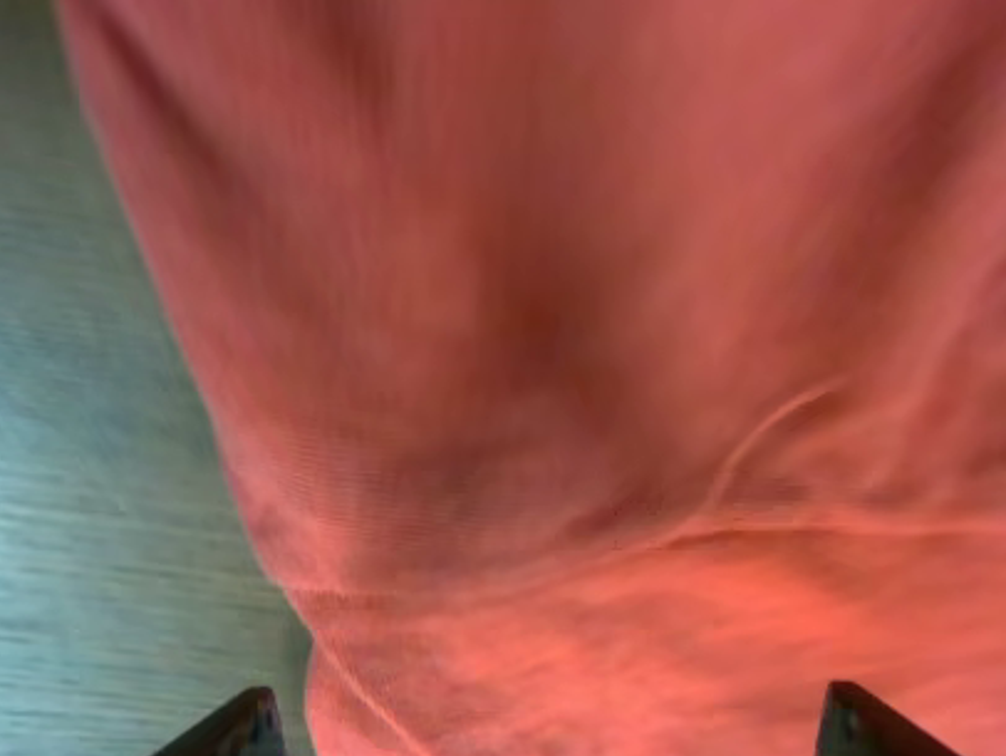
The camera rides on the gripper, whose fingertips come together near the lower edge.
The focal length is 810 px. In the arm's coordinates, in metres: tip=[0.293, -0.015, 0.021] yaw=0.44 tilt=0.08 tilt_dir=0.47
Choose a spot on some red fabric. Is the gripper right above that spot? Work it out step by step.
Red fabric: at (761, 328)
Going straight down, the gripper lands at: (535, 566)
Offset right in the picture ≈ 0.032 m
Offset up in the picture ≈ 0.037 m
Picture right, in the arm's axes = (cos(yaw), sin(yaw)) = (cos(0.44), sin(0.44)) = (0.905, 0.426)
Picture up, in the arm's axes = (-sin(yaw), cos(yaw)) = (-0.426, 0.905)
Move = offset right · picture right + offset up · picture up = 0.032 · (0.905, 0.426) + 0.037 · (-0.426, 0.905) = (0.013, 0.047) m
Goal = tip + move = (0.293, -0.015) + (0.013, 0.047) = (0.306, 0.032) m
Length of the move = √(0.013² + 0.047²) = 0.049 m
Lined up (within 0.02 m)? 0.049 ≥ 0.02, so no
